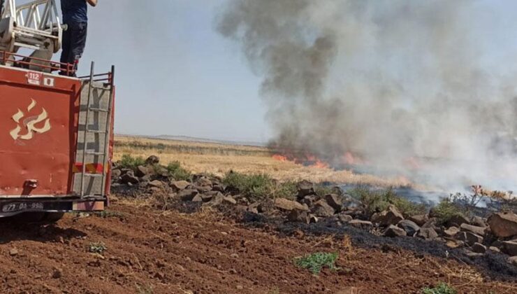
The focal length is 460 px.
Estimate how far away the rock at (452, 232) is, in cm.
1000.4
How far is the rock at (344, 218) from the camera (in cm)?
1112.5
